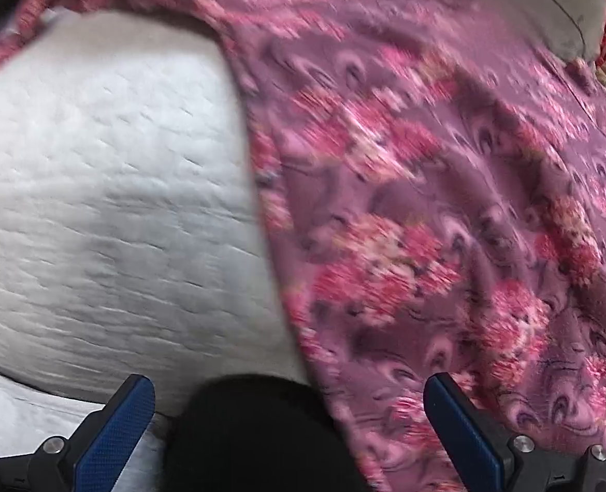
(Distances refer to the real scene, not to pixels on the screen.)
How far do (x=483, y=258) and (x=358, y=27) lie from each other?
0.17 metres

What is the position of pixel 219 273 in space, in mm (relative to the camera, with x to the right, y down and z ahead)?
(-38, 12, 142)

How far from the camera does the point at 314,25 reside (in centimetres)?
17.7

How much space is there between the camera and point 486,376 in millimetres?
128

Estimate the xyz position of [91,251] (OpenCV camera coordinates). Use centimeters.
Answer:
(-10.7, 0.0, 13.6)

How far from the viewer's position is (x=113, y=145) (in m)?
0.15

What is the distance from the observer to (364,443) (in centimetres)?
12.3

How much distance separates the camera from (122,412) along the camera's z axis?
0.242ft

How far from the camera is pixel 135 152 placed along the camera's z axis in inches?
5.86

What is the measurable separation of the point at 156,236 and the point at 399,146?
13.2 centimetres

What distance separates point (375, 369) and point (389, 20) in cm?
23.3

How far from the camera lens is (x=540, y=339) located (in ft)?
0.42

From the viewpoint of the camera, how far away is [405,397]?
5.10 inches

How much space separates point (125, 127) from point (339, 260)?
0.14 m

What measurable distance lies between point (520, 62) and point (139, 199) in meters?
0.34

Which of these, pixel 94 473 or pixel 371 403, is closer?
pixel 94 473

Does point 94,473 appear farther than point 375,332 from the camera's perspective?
No

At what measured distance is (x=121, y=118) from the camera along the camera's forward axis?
0.504 feet

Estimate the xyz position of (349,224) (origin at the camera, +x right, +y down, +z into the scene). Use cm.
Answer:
(2.1, -1.0, 14.3)

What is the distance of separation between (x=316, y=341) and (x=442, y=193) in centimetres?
9.8

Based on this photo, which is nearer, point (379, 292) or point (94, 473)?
point (94, 473)
